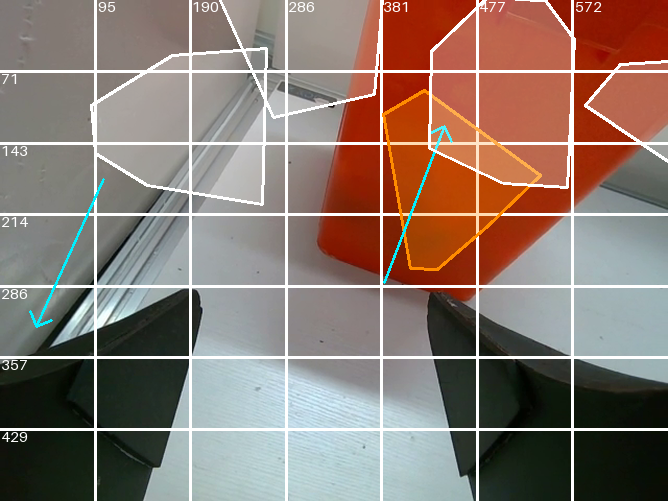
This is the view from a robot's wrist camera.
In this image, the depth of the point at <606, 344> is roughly 55 cm.
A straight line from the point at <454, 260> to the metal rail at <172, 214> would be 38 cm long.
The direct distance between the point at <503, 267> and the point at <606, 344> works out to 22 cm.
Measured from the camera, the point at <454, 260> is 49 cm away.
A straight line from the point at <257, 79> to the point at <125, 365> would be 79 cm long.
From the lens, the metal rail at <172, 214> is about 56 cm away.
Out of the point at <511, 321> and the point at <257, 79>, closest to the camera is the point at <511, 321>.
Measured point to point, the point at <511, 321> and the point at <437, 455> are 21 cm apart.
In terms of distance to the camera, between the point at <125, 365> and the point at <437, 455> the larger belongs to the point at <437, 455>.
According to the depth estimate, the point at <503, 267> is 48 cm from the camera.
